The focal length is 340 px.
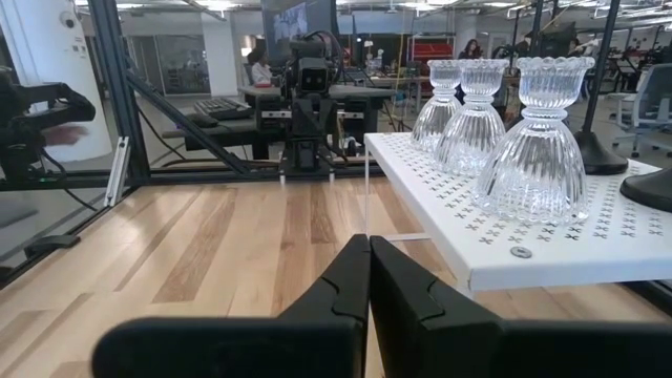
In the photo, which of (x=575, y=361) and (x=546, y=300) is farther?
(x=546, y=300)

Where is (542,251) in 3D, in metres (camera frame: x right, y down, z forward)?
(0.100, 0.030, 0.164)

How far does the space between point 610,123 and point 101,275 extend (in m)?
5.550

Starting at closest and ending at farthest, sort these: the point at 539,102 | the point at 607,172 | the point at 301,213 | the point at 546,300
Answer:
the point at 539,102
the point at 607,172
the point at 546,300
the point at 301,213

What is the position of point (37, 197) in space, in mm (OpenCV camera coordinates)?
(-601, 16, 682)

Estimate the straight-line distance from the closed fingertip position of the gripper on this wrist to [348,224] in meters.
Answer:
0.441

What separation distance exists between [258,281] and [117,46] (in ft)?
1.798

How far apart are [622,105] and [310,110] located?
213.04 inches

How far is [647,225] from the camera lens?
0.192 m

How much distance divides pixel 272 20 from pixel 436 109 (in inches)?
45.88

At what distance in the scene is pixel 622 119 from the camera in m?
4.156

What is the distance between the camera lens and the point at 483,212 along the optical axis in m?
0.210

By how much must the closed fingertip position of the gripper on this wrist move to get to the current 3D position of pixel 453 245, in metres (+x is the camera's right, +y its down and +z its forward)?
(0.047, 0.009, 0.059)

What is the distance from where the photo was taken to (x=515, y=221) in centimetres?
19.9

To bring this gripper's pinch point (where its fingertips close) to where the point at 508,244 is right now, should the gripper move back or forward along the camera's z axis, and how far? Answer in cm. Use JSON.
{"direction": "forward", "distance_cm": 6.2}

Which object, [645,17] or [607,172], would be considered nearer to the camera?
[607,172]

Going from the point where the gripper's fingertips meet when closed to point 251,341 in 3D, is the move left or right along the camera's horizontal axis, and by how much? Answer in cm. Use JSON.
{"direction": "left", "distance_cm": 1.9}

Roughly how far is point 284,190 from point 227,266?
0.276m

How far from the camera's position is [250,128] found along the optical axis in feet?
3.373

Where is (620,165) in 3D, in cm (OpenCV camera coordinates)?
(23.4, -2.0, 27.9)

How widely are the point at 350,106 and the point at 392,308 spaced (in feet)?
3.662

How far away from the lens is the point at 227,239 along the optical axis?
0.504 meters

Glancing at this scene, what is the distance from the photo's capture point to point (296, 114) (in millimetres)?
570

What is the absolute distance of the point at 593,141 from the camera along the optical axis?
28.9cm

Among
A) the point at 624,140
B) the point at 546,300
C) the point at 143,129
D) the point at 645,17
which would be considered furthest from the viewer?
the point at 645,17

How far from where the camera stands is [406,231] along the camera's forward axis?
1.712 feet

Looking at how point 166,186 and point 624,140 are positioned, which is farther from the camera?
point 624,140
